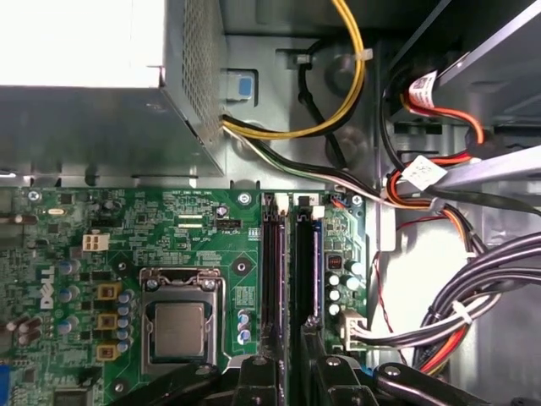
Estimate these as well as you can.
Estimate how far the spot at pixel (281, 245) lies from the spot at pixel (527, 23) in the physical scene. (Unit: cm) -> 15.4 centimetres
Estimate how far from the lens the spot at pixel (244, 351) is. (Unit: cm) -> 21.2 centimetres
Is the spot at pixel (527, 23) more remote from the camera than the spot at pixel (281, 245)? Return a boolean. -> False
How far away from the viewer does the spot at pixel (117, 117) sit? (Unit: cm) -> 9.7 centimetres
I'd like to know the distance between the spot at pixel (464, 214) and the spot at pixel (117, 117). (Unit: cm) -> 19.1 centimetres
